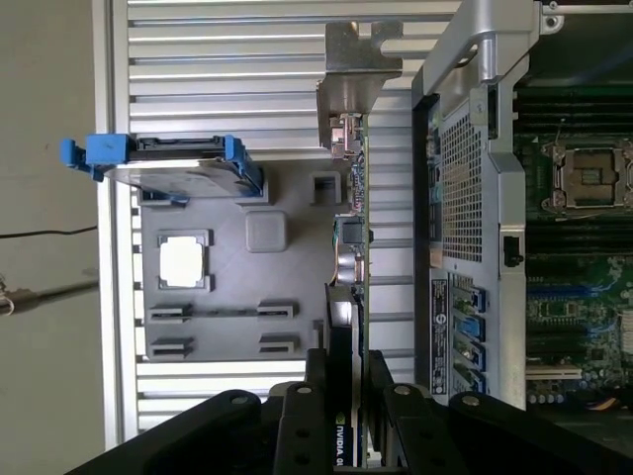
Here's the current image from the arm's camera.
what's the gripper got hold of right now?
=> it's holding a graphics card seen edge-on.
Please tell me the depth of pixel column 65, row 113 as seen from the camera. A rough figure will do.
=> 1.26 m
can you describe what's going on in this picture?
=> a black gripper is above a work surface made of ribbed metal profiles, with a grey tray holding a square chip and a drive in a blue-ended carrier. on the right is an open computer case with its circuit board and an empty-looking processor socket showing.
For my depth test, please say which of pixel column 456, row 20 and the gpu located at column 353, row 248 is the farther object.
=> Pixel column 456, row 20
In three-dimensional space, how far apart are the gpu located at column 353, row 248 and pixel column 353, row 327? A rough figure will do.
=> 0.03 m
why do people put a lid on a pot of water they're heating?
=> to trap heat so it boils faster
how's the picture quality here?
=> a bit soft and grainy, with the chip's top overexposed
